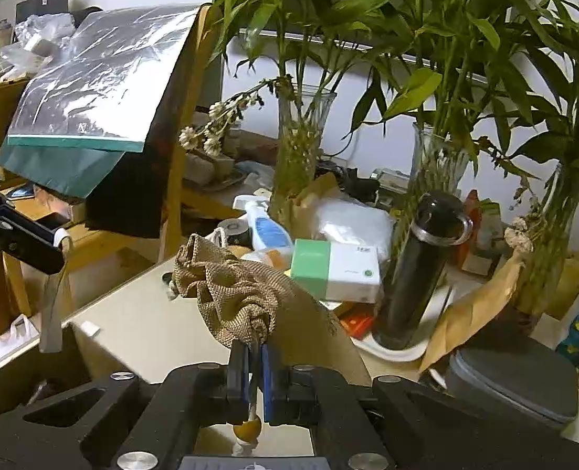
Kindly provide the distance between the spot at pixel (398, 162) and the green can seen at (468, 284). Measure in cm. The camera can't see the green can from here.
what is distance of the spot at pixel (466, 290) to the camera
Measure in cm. The camera is 70.6 centimetres from the spot at pixel (466, 290).
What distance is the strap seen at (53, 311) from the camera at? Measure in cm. Approximately 23.0 centimetres.
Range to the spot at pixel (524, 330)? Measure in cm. About 57.4 centimetres from the camera.
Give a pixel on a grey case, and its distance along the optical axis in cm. (511, 380), 42.2 centimetres
